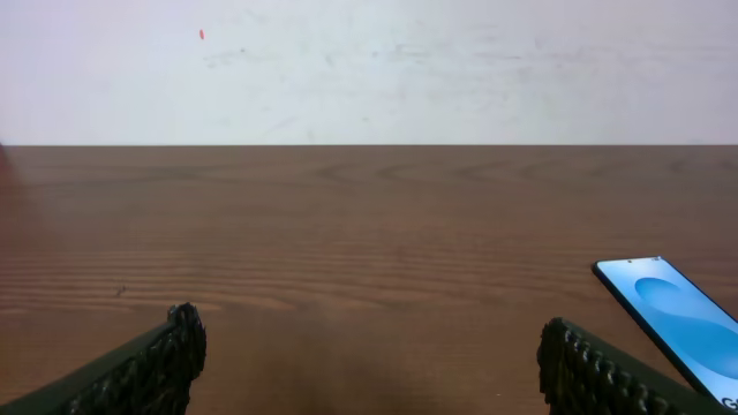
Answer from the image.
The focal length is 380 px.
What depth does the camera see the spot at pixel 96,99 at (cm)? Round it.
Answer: 56 cm
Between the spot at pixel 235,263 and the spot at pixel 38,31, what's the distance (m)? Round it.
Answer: 0.46 m
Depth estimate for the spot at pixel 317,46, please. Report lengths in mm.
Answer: 535 mm
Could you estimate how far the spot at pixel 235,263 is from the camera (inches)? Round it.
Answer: 14 in
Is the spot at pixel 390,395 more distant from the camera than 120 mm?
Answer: yes
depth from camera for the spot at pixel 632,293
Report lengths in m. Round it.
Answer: 0.33 m
